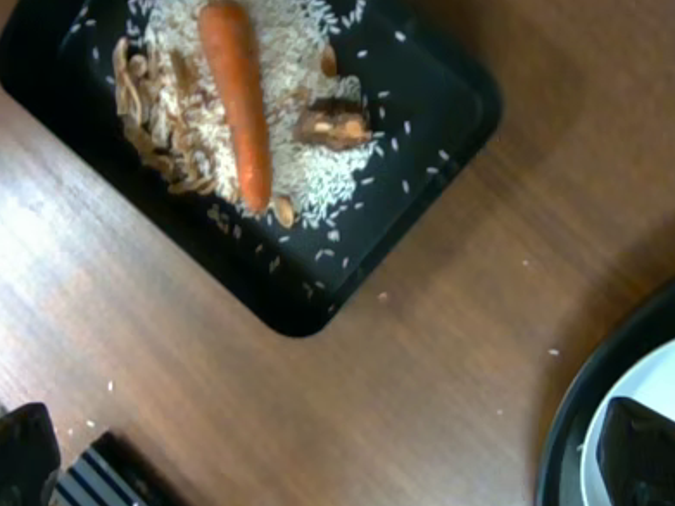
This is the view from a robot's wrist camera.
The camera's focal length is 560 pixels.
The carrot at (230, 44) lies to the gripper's left.
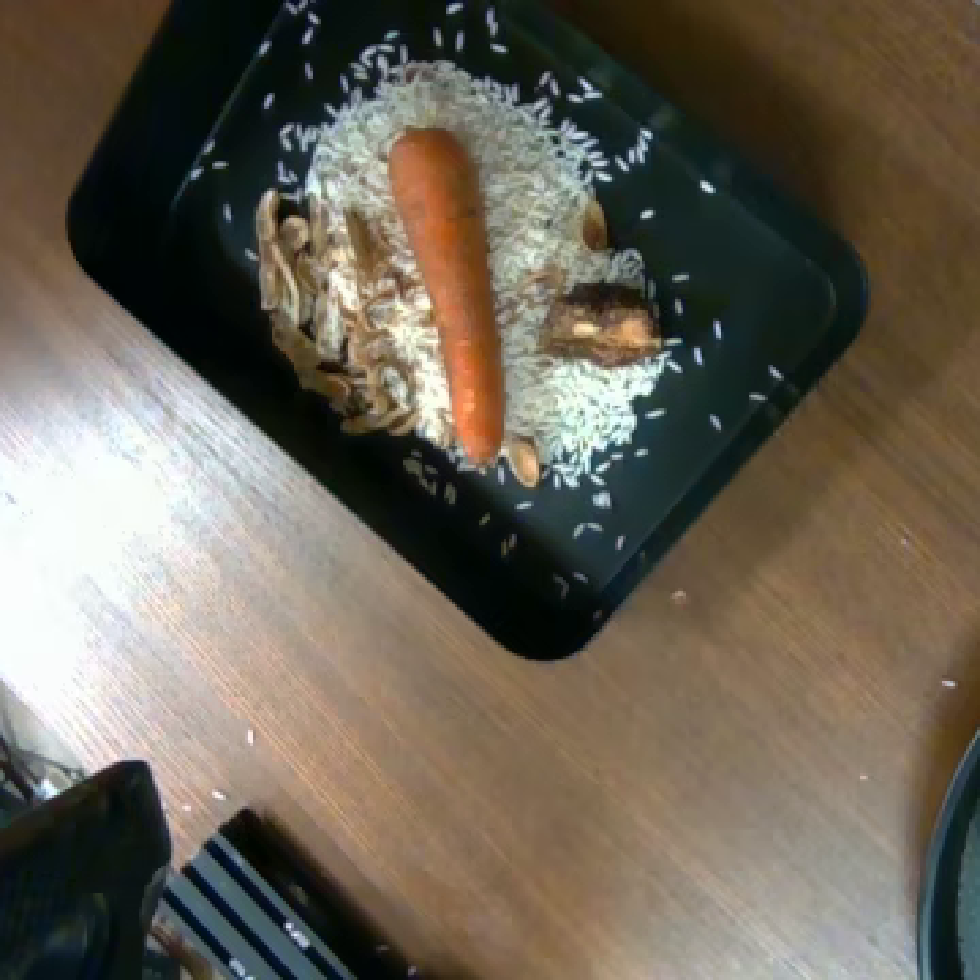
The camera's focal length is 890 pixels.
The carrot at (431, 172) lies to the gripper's left.
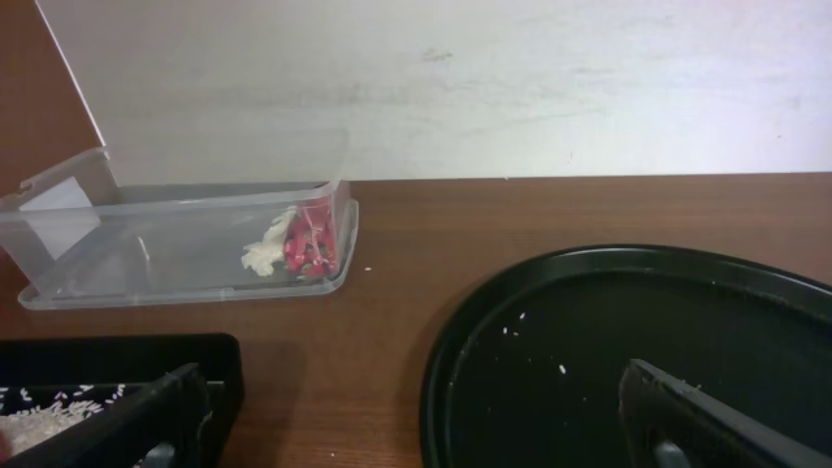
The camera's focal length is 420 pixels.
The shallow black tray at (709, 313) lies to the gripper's right.
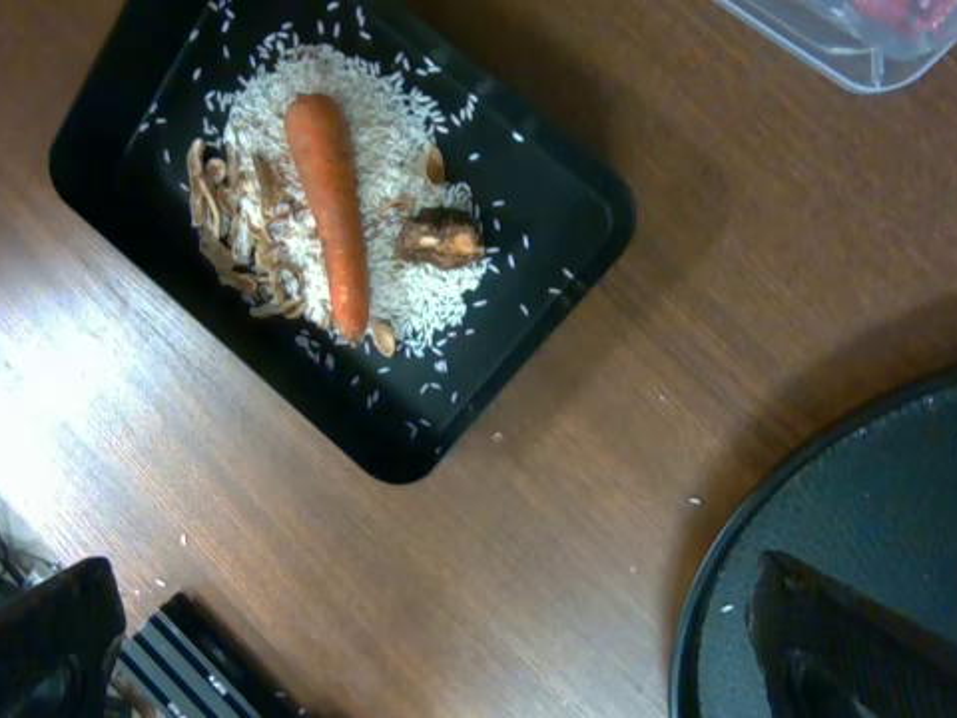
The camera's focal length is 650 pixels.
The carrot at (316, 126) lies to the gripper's left.
